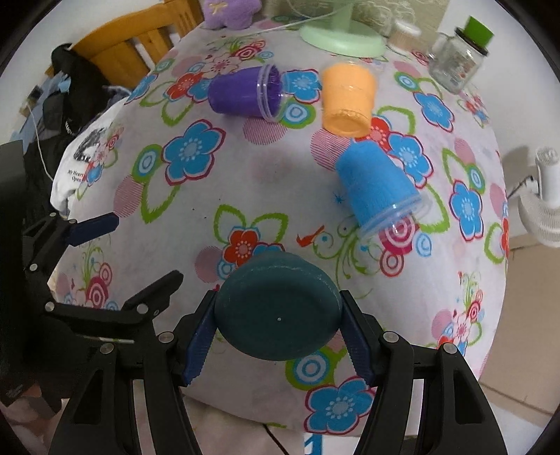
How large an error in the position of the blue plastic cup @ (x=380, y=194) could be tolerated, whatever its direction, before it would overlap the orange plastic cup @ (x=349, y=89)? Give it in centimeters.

3.2

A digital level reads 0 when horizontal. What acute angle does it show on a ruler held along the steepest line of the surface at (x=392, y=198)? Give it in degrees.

27

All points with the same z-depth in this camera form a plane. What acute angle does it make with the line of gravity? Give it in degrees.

78

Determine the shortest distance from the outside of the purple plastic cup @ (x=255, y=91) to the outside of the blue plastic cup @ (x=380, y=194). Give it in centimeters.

8.3

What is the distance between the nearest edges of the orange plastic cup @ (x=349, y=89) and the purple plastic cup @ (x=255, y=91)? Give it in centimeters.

4.9

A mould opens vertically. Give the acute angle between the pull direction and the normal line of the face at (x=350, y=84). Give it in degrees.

24

